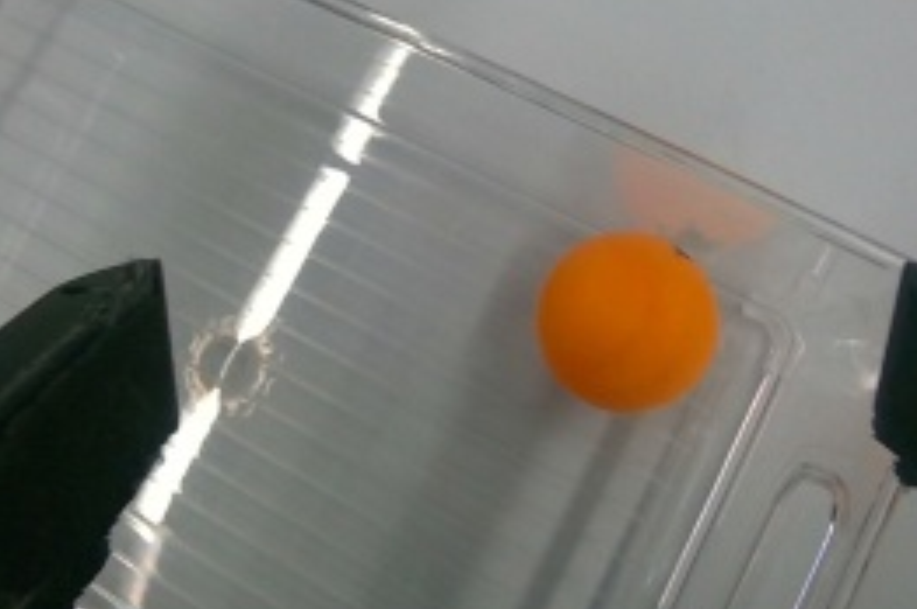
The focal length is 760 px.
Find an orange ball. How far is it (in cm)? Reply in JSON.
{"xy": [624, 320], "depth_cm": 15.8}
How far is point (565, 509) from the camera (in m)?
0.192
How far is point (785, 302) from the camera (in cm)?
19.5
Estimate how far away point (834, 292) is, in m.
0.194
